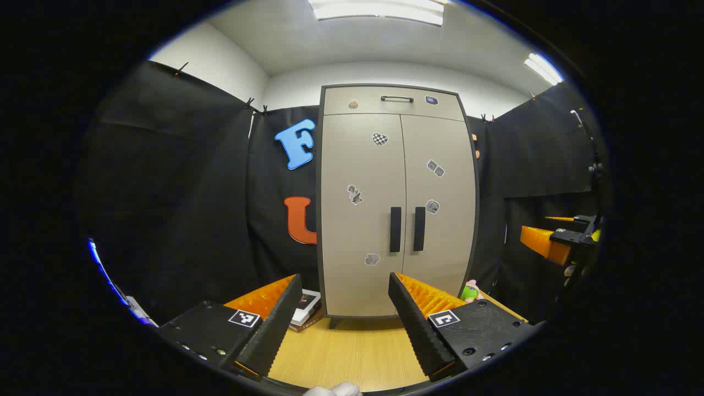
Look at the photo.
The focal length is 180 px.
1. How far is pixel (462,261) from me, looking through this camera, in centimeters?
About 49.3cm
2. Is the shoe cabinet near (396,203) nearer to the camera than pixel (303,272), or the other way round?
The shoe cabinet near (396,203)
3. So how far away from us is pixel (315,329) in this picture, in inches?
About 22.4in
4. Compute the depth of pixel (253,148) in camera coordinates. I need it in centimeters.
About 95.8cm
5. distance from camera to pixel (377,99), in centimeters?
About 51.6cm
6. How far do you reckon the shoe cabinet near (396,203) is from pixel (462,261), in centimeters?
About 34.8cm
